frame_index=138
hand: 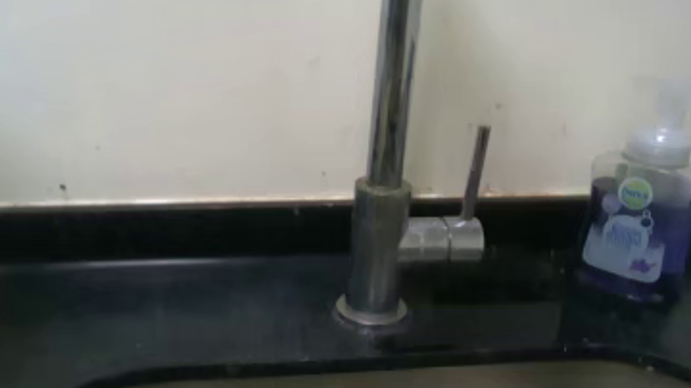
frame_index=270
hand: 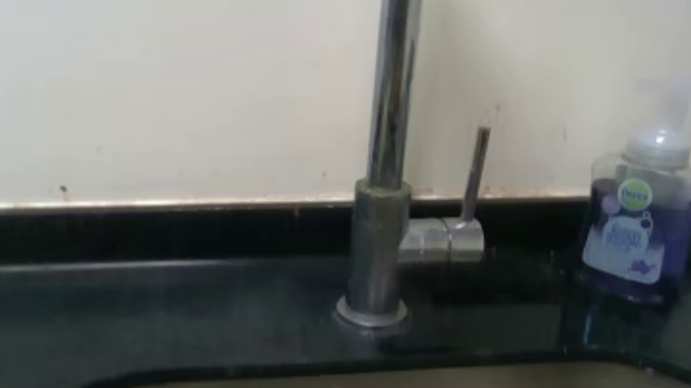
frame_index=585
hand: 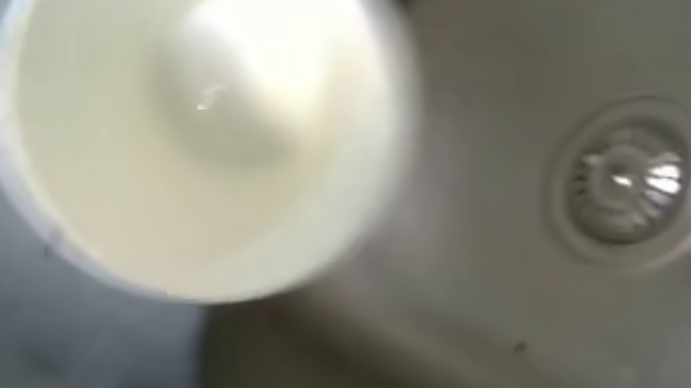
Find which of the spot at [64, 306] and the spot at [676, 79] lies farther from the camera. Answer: the spot at [676, 79]
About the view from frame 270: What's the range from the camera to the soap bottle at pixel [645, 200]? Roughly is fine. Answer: 19 inches
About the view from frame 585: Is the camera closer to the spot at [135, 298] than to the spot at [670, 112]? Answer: yes
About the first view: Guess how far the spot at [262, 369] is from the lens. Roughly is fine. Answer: 15 inches
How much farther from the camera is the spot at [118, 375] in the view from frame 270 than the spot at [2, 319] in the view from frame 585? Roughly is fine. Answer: 6 inches
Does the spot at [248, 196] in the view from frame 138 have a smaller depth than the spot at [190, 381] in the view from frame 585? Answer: no
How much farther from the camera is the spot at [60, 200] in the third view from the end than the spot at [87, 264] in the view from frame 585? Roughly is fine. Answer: 10 inches
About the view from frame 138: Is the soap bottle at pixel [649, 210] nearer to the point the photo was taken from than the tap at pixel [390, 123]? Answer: no
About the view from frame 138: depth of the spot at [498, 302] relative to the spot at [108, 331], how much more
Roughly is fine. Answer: 3 inches
